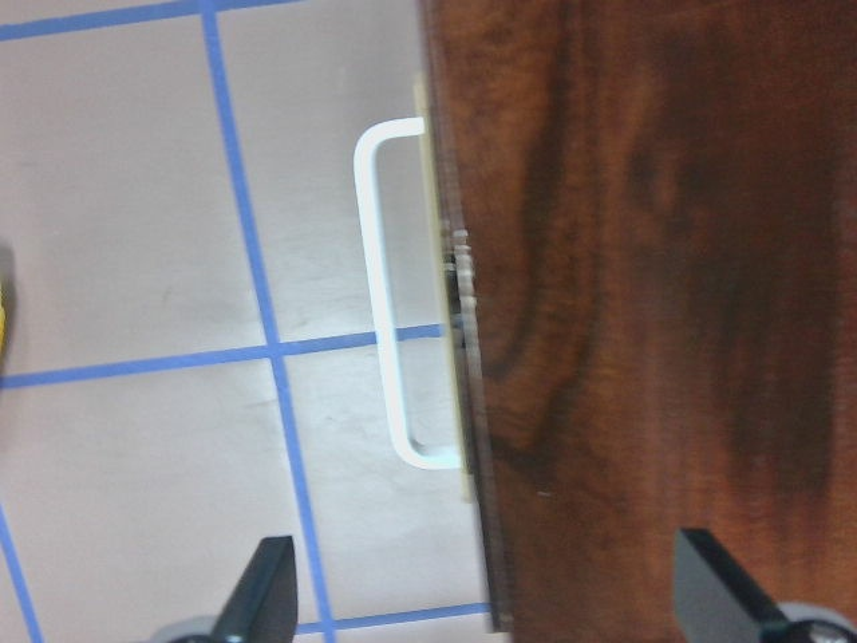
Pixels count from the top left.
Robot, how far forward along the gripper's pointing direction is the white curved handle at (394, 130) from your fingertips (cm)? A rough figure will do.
26 cm.

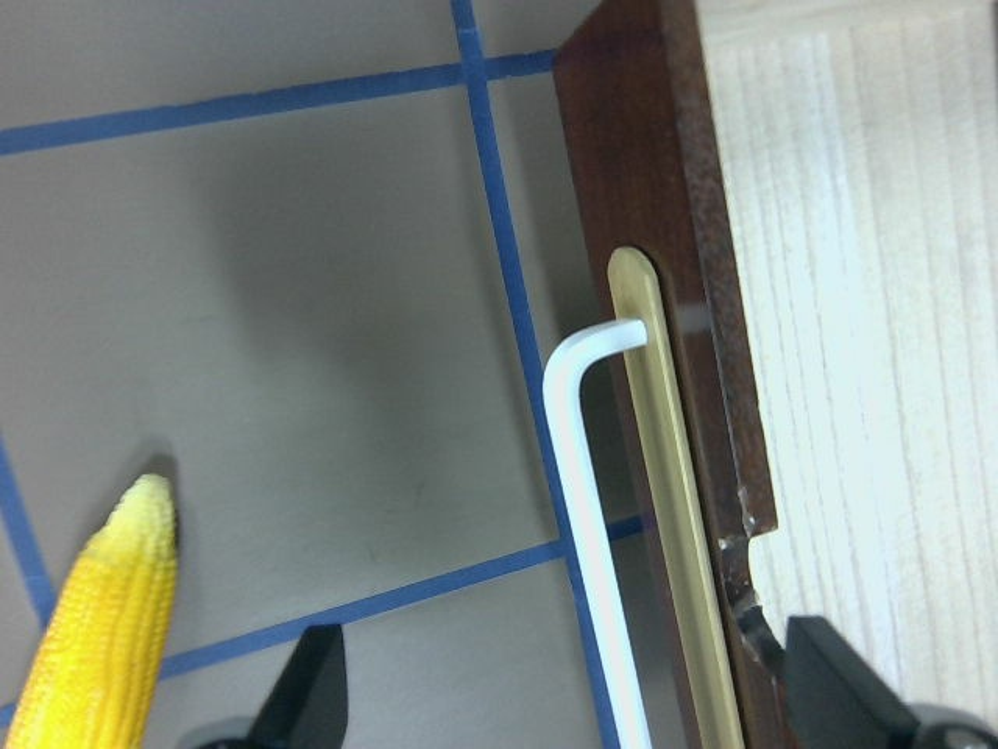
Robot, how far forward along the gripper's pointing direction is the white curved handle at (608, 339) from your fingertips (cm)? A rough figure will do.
8 cm.

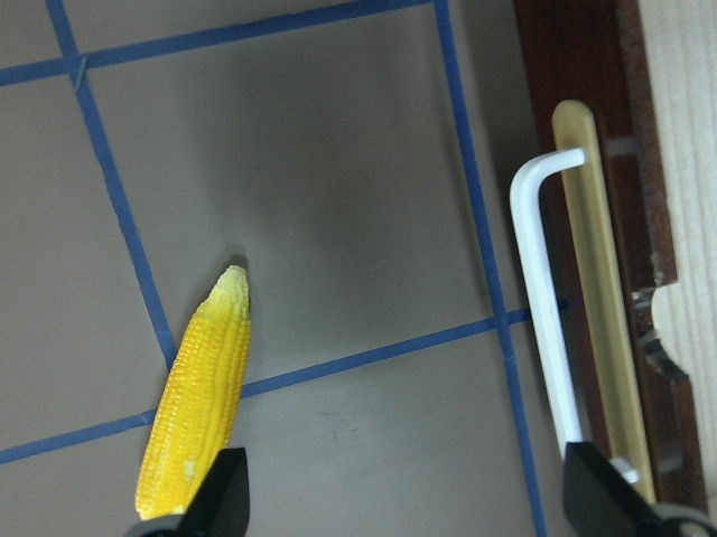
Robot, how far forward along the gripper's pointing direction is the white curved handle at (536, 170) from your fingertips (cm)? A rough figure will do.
11 cm.

